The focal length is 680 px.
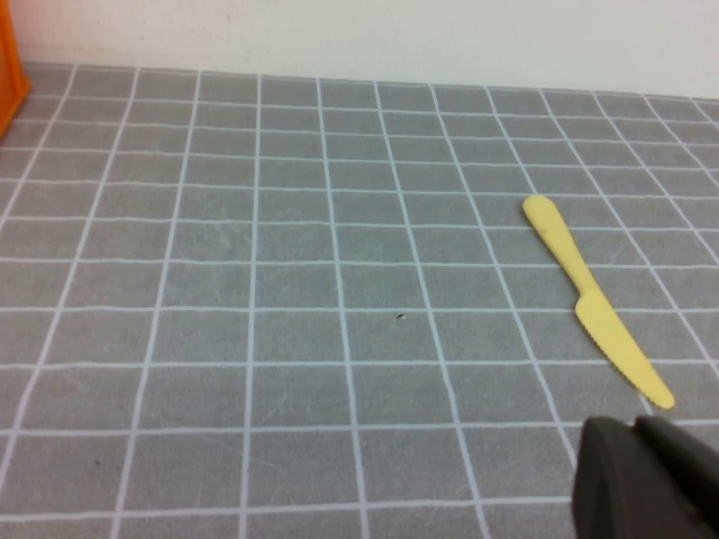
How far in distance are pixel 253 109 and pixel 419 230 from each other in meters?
0.192

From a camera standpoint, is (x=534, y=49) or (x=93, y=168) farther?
(x=534, y=49)

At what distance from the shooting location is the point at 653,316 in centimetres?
42.5

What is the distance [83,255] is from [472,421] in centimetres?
24.2

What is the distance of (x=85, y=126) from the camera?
0.508 meters

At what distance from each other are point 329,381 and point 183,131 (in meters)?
0.261

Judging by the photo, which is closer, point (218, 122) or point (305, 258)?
point (305, 258)

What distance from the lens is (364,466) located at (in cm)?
32.0

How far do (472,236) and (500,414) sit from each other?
0.150 meters

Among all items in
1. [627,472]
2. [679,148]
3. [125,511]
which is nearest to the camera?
[627,472]

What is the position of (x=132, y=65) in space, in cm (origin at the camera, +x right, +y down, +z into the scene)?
(-19.2, -18.7, 58.7)

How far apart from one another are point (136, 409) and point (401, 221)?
0.220 m

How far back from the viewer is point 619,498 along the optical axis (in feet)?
0.291

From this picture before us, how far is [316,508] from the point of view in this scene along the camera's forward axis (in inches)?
11.87

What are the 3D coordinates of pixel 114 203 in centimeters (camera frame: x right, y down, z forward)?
(-15.7, -5.2, 44.3)

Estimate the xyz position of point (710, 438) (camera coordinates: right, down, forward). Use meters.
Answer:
(0.185, 0.081, 0.360)

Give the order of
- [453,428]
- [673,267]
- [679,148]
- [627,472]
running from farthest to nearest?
[679,148] → [673,267] → [453,428] → [627,472]

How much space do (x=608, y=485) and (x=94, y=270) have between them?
35.4cm

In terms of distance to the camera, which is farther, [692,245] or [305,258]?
[692,245]

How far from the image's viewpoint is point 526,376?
1.227 ft

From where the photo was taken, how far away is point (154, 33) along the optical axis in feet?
1.876

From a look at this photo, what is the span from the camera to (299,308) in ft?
1.287

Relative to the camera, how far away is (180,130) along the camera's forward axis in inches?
20.46
